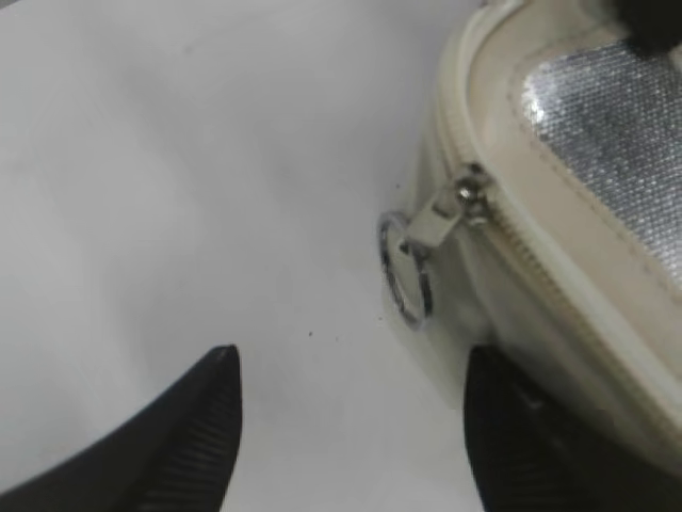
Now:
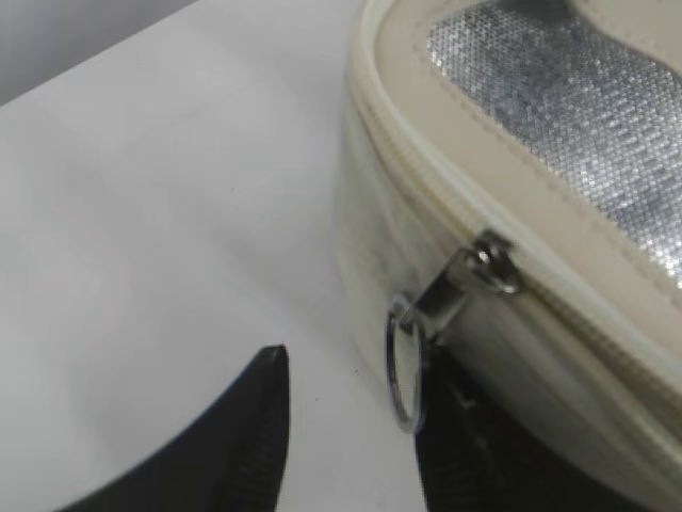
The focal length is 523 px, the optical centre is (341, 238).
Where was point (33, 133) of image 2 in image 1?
[69, 20]
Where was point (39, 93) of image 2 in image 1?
out of view
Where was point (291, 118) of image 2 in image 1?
[339, 42]
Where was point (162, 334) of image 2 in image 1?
[186, 256]
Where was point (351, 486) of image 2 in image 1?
[348, 428]
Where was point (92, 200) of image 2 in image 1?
[125, 104]
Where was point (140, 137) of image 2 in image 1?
[178, 40]
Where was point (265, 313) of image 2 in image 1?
[288, 250]
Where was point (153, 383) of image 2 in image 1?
[175, 303]
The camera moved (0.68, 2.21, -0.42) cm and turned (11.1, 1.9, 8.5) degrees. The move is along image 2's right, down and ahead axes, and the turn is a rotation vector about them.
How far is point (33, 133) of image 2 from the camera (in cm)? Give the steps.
Same point in image 1: (69, 20)
Lens distortion: small
With the camera's turn undone = (69, 20) rotated by (-11.1, -1.9, -8.5) degrees = (40, 170)
Disparity in y = 170 - 133 = 37 px
Pixels from centre = 170 - 238 = -68 px
Depth = (focal length * move down - pixels from centre * move ahead) / disparity = (523 * 2.21 - (-68) * (-0.42)) / 37 = (1155.83 - 28.56) / 37 = 1127.27 / 37 = 30.5 cm
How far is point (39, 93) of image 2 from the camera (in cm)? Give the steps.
Same point in image 1: out of view, so can't triangulate
Depth by eye ~ 32.7 cm
